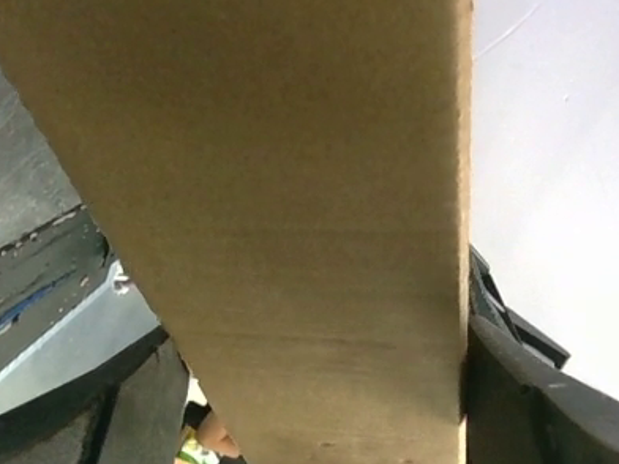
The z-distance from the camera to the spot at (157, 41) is 0.07 m.
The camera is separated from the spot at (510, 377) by 0.10 m.
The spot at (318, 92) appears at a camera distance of 0.07 m.
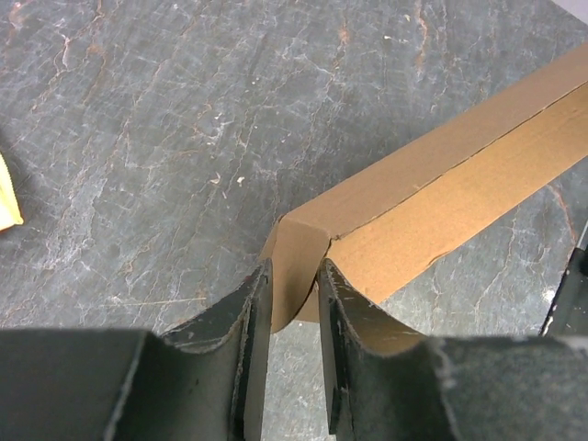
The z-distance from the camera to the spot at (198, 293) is 0.33 m.
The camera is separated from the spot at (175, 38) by 0.40 m.
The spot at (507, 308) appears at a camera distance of 0.38 m.
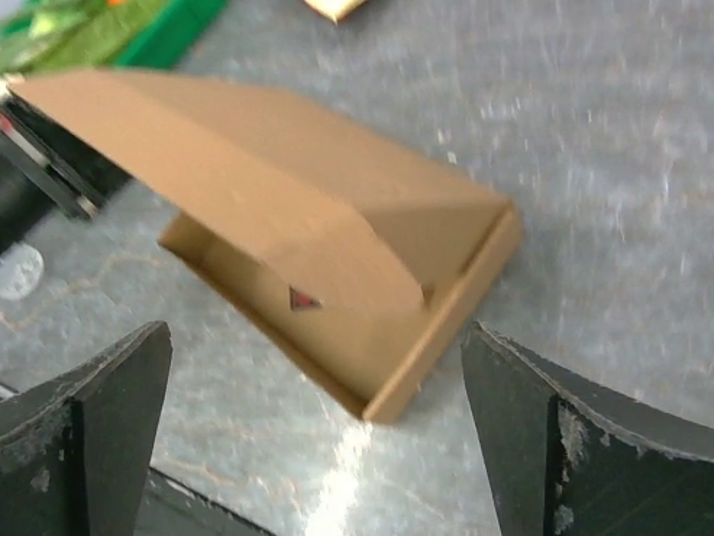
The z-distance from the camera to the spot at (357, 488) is 0.44 m.
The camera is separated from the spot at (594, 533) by 0.08 m.
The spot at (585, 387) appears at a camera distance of 0.10 m.
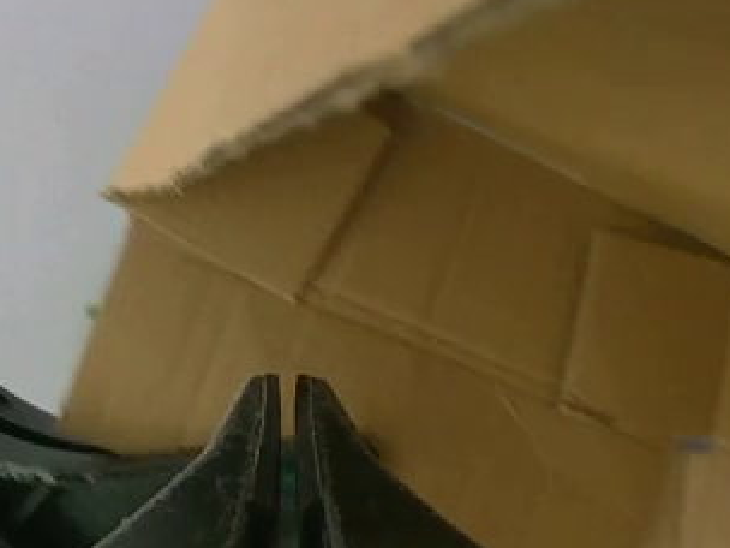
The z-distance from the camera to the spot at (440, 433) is 0.26 m.
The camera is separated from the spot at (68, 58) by 0.81 m.
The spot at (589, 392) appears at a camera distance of 0.27 m.
